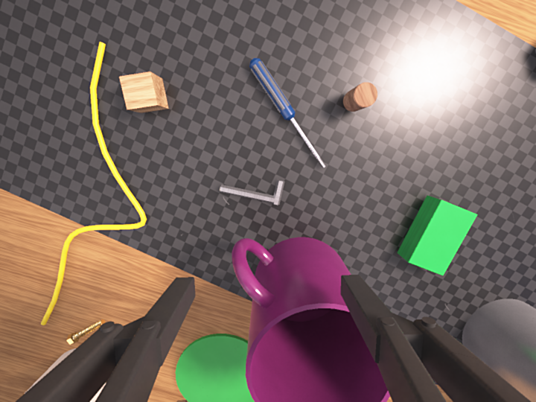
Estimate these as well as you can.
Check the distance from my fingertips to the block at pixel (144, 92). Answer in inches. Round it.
7 in
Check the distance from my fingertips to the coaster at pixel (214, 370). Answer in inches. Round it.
8 in
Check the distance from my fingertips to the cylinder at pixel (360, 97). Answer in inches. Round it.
6 in
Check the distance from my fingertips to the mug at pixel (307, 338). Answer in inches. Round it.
6 in
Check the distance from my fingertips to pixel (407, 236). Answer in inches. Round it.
7 in
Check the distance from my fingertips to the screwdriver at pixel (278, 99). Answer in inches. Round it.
6 in
